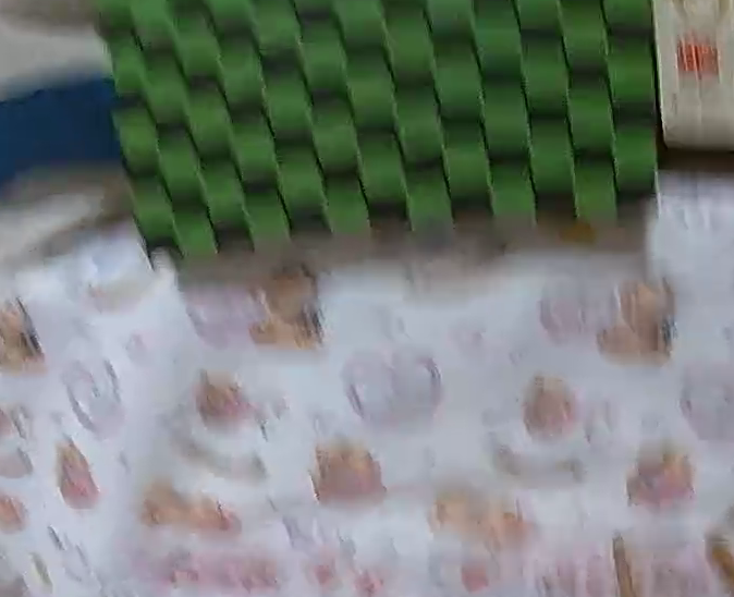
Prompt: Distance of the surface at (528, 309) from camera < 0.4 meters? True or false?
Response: true

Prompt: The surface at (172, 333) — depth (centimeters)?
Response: 25.5 centimeters

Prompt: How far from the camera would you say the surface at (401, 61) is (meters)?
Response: 0.196 meters

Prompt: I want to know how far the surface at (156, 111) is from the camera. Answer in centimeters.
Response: 20.9 centimeters

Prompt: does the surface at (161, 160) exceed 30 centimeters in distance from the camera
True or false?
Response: false

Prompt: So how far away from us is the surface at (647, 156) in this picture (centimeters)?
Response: 19.6 centimeters

